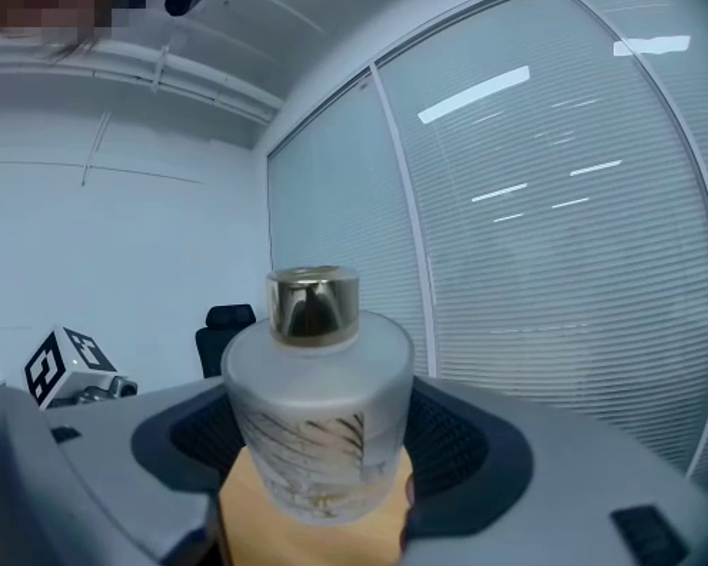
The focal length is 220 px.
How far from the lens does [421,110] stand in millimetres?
789

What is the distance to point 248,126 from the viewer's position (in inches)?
67.30

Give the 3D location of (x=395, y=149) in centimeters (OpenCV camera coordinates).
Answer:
(20.1, -59.6, 87.7)

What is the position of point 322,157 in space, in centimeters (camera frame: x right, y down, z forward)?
(-17.4, -75.5, 117.3)

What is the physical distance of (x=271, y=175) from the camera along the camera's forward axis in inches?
60.65

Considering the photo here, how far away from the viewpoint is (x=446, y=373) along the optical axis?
0.800 m

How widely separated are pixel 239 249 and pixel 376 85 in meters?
1.482

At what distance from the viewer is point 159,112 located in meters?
1.046

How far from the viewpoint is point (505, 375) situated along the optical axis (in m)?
0.665

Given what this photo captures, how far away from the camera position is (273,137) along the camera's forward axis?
4.888 ft

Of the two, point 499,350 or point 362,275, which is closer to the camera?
point 499,350

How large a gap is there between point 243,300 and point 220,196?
0.888 metres

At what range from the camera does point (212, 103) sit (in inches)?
45.06

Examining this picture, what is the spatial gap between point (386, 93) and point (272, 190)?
42.14 inches

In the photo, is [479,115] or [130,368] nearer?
[479,115]

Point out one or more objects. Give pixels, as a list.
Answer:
- frosted glass bottle (315,428)

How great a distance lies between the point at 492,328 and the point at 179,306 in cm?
173.9

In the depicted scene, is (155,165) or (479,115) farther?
(155,165)
